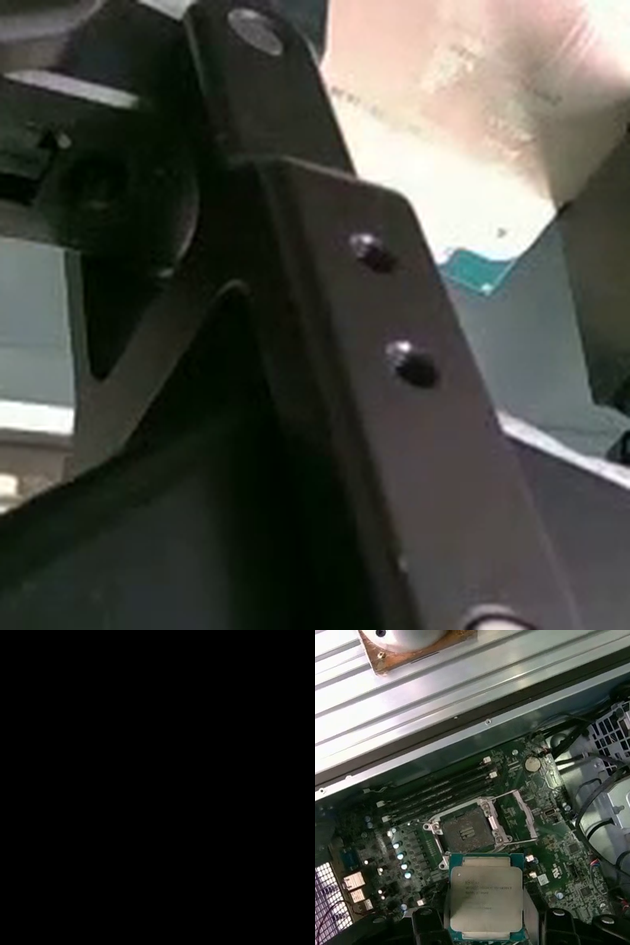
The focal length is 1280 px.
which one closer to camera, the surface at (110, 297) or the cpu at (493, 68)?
the surface at (110, 297)
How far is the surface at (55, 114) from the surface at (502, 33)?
roughly 0.059 metres
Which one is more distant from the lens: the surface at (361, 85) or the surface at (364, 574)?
the surface at (361, 85)
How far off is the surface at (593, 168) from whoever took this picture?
roughly 0.153 metres
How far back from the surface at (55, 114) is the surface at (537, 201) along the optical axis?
roughly 0.055 metres
